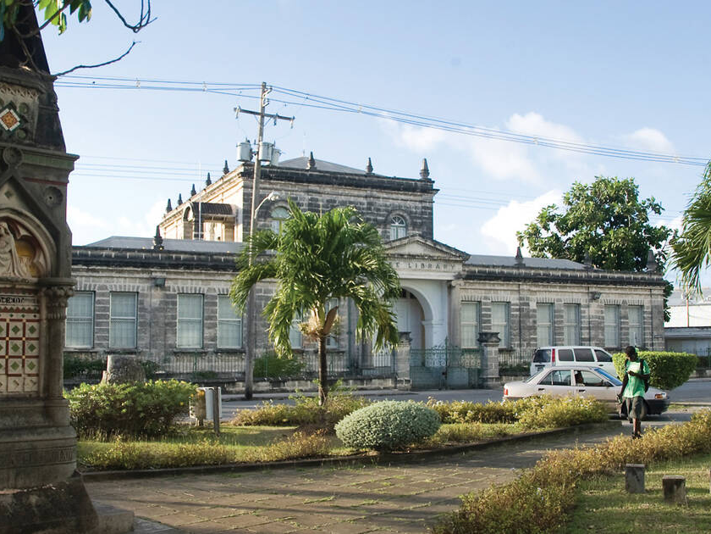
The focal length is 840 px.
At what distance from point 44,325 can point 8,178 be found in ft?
4.39

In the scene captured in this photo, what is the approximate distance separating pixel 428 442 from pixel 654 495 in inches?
195

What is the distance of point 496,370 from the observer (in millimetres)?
35443

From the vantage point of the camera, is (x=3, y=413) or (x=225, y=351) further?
(x=225, y=351)

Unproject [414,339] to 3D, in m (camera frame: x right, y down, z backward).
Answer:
(2.65, 3.27, -37.88)

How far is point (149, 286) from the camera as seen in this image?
3046 cm

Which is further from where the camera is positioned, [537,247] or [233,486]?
[537,247]

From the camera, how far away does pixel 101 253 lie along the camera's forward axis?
96.8 ft

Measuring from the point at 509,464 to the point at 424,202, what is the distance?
29897 millimetres

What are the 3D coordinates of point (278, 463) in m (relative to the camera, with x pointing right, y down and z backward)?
(-1.09, 2.78, -11.81)

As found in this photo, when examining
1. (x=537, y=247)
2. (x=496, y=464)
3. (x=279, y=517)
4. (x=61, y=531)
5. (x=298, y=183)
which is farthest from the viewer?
(x=537, y=247)

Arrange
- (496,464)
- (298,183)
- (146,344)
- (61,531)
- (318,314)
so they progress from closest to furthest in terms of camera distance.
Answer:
(61,531), (496,464), (318,314), (146,344), (298,183)

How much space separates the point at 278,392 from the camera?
29.4 meters

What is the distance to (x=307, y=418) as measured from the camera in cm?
1598

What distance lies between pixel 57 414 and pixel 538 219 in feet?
155

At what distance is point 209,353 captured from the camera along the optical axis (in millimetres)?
31404

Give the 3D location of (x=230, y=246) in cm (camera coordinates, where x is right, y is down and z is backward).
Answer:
(-524, -87, -3489)

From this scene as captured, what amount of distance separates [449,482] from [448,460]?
219cm

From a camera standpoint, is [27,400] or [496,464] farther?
[496,464]

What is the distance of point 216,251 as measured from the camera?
33837 millimetres

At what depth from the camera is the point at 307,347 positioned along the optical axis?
33544 millimetres

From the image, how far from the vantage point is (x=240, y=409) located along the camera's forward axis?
2097 cm

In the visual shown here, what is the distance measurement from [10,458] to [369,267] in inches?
390
